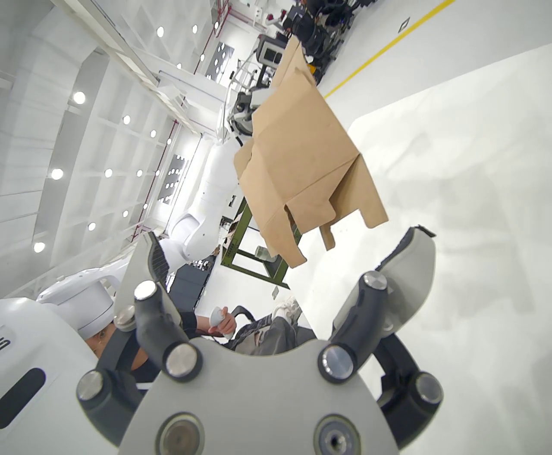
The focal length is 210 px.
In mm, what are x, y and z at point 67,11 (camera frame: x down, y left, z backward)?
(-2919, 2937, -2505)

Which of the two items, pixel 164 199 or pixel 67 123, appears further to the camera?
pixel 164 199

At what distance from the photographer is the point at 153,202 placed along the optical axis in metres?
6.068

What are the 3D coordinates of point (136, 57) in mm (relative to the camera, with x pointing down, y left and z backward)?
(-2777, 2390, -3449)

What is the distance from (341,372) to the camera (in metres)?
0.052

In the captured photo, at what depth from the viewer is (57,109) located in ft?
10.142

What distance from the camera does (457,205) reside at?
0.285 m

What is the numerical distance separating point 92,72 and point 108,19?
39.99 inches

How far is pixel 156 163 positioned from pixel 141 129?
1117 millimetres

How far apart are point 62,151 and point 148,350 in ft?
16.706

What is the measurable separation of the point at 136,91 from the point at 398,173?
5752 mm

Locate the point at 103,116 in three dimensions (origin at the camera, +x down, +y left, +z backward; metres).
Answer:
(-1.915, 3.300, -3.880)

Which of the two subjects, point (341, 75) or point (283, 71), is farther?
point (341, 75)

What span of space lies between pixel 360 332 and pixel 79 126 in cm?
517.5

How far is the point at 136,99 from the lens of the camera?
14.617 feet

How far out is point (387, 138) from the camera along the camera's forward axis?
1.595 ft

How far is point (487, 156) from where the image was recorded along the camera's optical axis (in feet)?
0.864

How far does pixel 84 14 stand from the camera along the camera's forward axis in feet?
8.265

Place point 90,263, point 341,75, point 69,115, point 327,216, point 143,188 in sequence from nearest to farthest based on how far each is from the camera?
point 327,216 < point 341,75 < point 69,115 < point 90,263 < point 143,188

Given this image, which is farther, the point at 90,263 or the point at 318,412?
the point at 90,263

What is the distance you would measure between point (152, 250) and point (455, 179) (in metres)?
0.403

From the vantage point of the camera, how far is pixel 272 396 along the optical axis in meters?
0.050

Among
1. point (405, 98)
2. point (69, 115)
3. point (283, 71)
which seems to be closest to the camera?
point (283, 71)
